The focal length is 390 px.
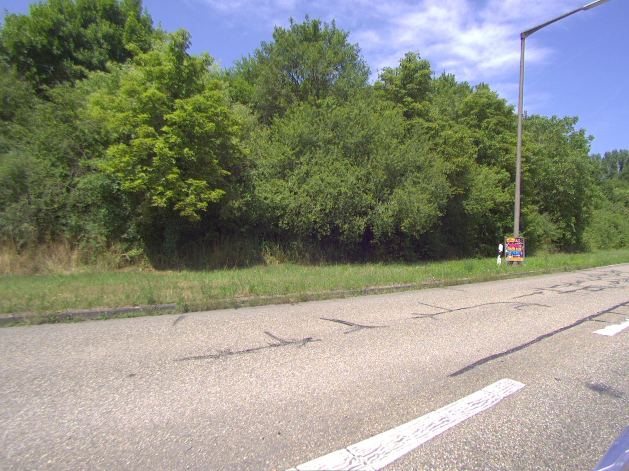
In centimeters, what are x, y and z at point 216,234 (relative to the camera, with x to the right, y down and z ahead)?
(-364, -4, 1466)

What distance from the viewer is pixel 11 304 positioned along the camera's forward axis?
21.0 feet

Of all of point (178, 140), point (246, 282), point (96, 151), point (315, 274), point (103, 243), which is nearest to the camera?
point (246, 282)

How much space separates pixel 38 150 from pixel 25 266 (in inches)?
162

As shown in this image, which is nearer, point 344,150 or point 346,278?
point 346,278

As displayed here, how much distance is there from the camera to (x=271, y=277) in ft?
33.1

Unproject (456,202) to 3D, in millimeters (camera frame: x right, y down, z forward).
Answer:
(6605, -1469, 17865)

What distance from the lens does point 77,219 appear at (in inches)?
492

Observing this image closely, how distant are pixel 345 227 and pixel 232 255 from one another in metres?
4.21

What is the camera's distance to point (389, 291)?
930 centimetres

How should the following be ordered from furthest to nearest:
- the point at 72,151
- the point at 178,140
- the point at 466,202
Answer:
1. the point at 466,202
2. the point at 72,151
3. the point at 178,140

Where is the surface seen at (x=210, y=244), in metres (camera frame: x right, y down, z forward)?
(-3.96, 0.34, 15.05)

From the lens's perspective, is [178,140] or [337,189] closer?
[178,140]

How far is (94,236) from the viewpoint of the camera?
41.5 ft

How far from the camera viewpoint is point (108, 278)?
10.1 metres

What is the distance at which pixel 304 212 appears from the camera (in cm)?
1359

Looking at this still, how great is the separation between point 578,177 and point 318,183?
2332cm

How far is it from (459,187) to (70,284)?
1514cm

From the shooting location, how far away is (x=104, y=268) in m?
12.4

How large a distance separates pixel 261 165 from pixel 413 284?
834 cm

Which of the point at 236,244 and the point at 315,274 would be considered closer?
the point at 315,274

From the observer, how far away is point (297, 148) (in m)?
14.2

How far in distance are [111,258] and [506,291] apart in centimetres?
1159
